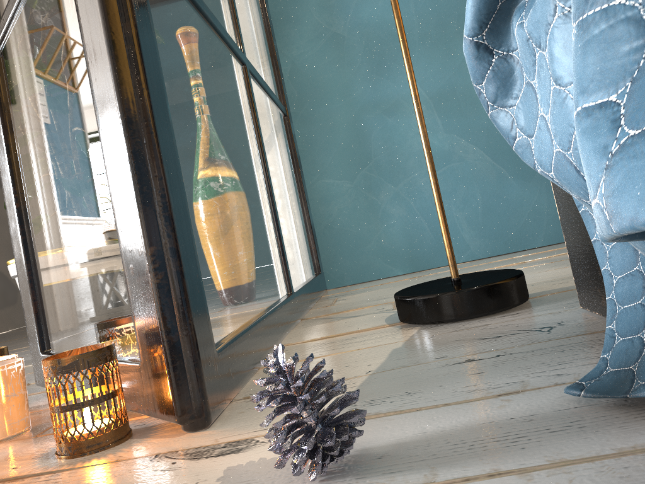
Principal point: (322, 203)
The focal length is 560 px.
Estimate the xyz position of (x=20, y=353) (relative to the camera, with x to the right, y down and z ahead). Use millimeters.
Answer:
(-1086, 537, 2004)

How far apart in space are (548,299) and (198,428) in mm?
618

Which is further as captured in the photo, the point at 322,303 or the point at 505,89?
the point at 322,303

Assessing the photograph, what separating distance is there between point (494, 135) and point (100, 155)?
1.52 metres

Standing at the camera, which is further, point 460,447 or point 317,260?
point 317,260

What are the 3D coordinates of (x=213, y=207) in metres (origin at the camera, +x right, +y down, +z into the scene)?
(-0.16, 0.01, 0.83)

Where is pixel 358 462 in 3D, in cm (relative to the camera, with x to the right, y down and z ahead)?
(3, 20, 43)

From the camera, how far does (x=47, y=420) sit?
811mm

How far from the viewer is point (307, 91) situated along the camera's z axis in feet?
6.59

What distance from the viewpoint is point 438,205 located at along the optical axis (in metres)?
1.01

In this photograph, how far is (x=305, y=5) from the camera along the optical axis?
6.64 ft

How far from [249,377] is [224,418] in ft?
0.51

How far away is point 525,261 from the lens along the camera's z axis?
1.59 metres

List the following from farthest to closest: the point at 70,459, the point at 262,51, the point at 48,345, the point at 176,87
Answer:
the point at 262,51
the point at 48,345
the point at 176,87
the point at 70,459

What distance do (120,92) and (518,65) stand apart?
42cm

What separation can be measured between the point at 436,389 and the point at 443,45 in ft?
5.31

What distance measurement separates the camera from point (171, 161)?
0.66 metres

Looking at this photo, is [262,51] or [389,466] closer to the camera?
[389,466]

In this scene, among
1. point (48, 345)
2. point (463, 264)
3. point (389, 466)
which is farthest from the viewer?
point (463, 264)

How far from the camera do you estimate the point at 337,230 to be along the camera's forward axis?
1975mm

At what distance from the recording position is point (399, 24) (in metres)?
1.03

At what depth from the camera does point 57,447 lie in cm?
60

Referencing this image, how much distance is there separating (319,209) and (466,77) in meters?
0.69
